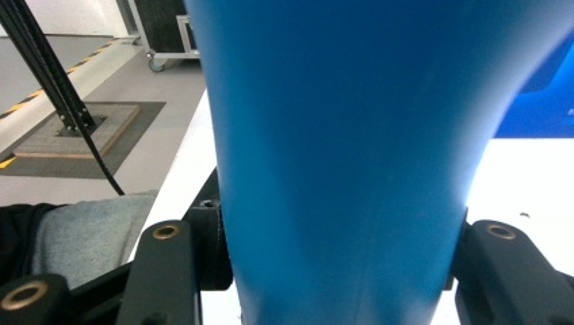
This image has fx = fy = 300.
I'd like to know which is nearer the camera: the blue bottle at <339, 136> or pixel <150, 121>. blue bottle at <339, 136>
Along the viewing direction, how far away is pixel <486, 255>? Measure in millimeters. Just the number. 64
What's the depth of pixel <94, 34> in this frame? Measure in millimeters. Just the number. 2919
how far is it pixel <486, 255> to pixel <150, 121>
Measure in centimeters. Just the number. 176.4
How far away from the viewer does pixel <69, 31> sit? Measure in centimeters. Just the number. 292.9
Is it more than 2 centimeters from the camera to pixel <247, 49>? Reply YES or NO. YES.
